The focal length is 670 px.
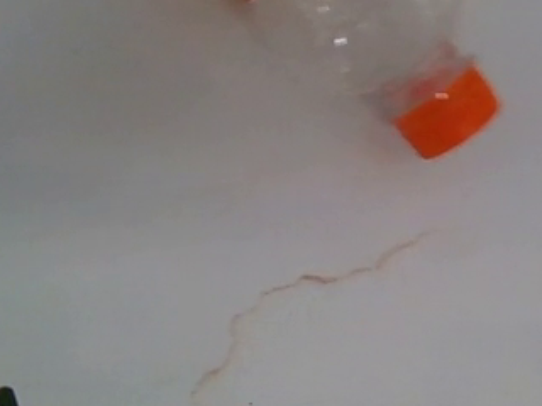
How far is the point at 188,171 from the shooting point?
0.632 ft

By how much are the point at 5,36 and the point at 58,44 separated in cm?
1.3

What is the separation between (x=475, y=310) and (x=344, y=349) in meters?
0.050

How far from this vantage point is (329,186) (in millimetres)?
207

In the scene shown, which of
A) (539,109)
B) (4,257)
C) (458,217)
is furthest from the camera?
(539,109)

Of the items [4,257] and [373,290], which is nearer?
[4,257]

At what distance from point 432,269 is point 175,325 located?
85 mm

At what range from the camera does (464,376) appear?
0.212m

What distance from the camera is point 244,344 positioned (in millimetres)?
189

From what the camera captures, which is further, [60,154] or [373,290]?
[373,290]

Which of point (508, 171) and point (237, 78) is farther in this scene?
point (508, 171)

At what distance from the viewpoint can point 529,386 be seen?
0.220 metres

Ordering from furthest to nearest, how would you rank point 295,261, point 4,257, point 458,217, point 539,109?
point 539,109 → point 458,217 → point 295,261 → point 4,257

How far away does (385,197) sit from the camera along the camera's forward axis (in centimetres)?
21.4

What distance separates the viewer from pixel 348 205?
0.209 meters

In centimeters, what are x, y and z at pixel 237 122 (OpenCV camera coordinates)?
(-1.0, -2.4, 20.1)

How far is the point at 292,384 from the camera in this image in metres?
0.192

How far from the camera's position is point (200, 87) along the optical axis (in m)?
0.199

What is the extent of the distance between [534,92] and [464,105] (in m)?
0.079

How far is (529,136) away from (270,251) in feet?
0.370

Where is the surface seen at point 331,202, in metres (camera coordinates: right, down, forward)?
(0.019, 0.000, 0.207)

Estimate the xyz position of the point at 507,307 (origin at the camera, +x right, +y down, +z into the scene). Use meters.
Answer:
(0.081, 0.036, 0.223)

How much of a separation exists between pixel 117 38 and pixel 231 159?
0.047 meters
